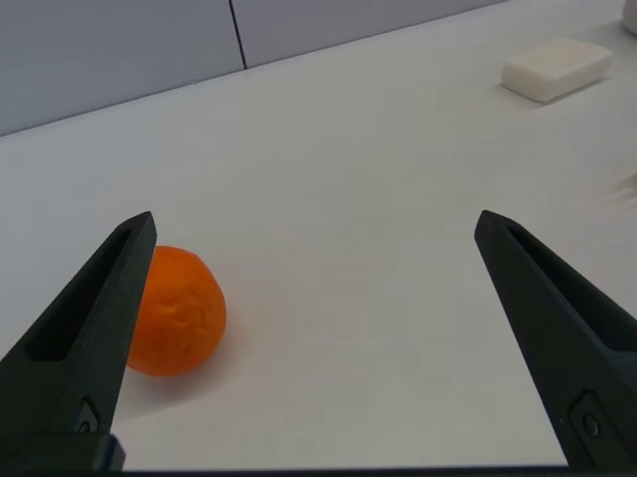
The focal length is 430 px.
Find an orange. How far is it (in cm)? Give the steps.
Position in the image: (178, 311)
Opposite edges: (169, 376), (196, 255)
Size in pixels = sqrt((196 - 169)**2 + (376 - 255)**2) = 124 px
Physical size ~ 7.1 cm
Depth = focal length * physical size / size in pixels = 430 * 7.1 / 124 = 24.6 cm
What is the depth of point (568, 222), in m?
0.307
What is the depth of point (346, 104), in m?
0.484
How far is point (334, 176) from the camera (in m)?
0.396
